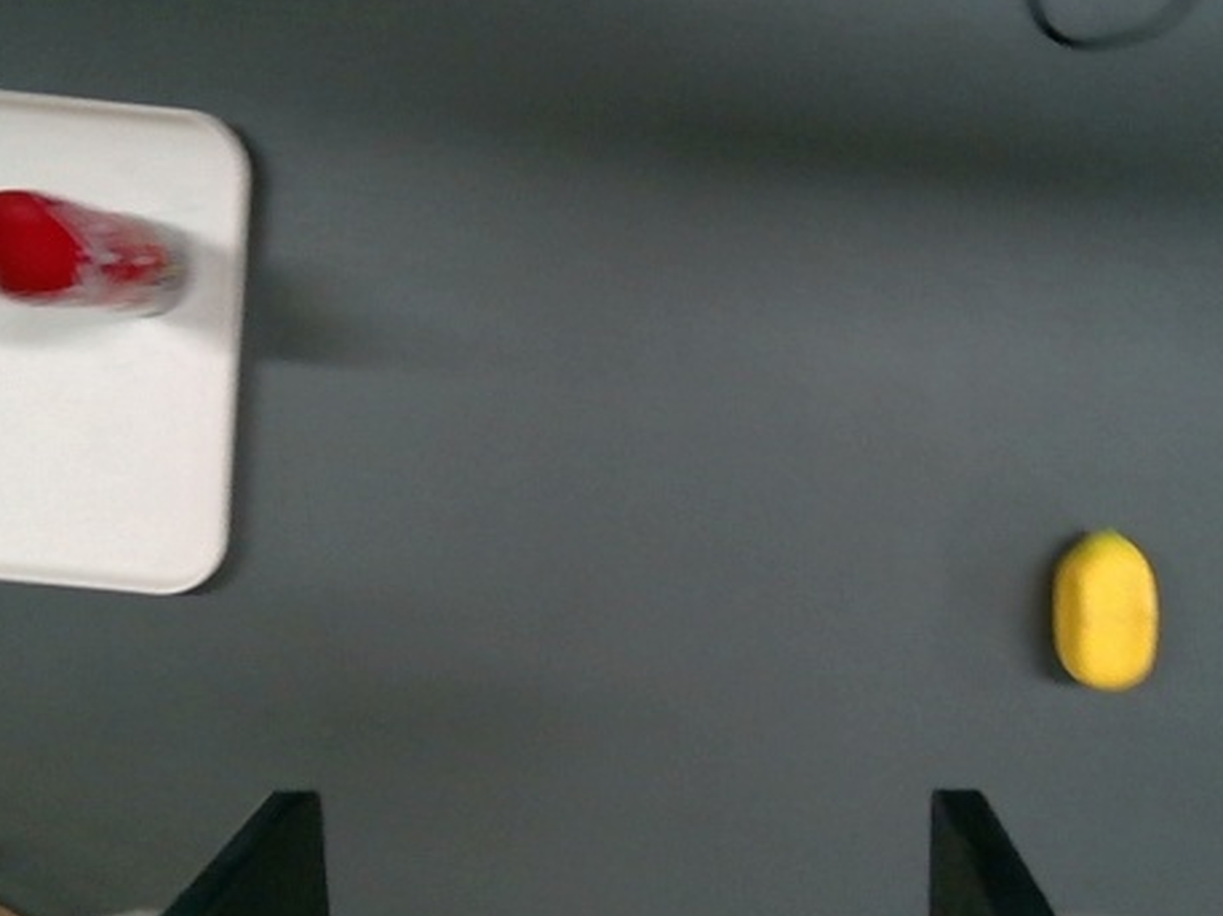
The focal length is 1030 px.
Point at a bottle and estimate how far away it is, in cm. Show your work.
Position in the image: (41, 249)
Edges: (9, 294), (35, 193)
Size in the image = √((35 - 9)² + (294 - 193)²) = 104 px
True size ≈ 4.6 cm
Distance = focal length × true size / size in the image = 1030 × 4.6 / 104 = 45.6 cm
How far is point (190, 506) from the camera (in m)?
0.577
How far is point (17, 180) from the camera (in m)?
0.558
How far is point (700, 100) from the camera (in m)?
0.567
